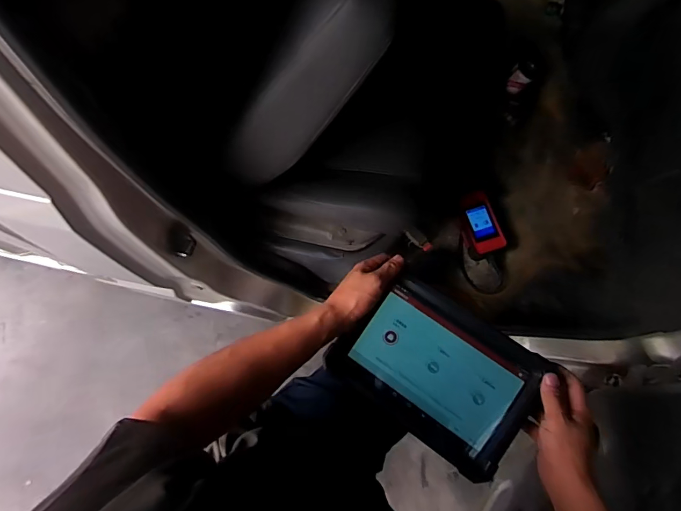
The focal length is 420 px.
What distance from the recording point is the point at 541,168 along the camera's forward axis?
4.184 feet

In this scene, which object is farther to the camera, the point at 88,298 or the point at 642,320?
the point at 88,298

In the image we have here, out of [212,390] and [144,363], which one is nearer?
[212,390]

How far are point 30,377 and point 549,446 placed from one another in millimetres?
1934

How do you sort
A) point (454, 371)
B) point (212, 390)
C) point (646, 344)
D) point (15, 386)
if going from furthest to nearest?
point (15, 386) → point (646, 344) → point (454, 371) → point (212, 390)

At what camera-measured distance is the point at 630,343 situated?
0.87 m

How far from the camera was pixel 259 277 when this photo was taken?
39.72 inches

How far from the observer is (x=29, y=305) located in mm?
1731

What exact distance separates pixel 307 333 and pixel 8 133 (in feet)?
1.31

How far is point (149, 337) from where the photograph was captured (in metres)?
1.82

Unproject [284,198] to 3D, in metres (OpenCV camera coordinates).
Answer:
(-0.127, -0.129, 0.948)

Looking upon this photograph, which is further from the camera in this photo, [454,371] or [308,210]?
[308,210]

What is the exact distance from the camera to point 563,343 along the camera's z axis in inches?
41.63

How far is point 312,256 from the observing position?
1.02 meters

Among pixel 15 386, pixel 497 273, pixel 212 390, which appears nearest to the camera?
pixel 212 390

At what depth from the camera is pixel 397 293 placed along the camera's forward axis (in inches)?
24.02

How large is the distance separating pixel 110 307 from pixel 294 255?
1.16 m

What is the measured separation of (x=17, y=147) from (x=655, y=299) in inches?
35.67

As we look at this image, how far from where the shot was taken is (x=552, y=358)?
1073 millimetres

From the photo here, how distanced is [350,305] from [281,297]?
1.895 ft

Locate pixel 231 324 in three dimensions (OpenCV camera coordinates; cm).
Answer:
(-44.1, 27.8, 169.5)

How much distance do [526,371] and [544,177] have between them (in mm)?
883

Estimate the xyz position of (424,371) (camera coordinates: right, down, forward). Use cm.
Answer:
(11.9, 16.5, 59.5)
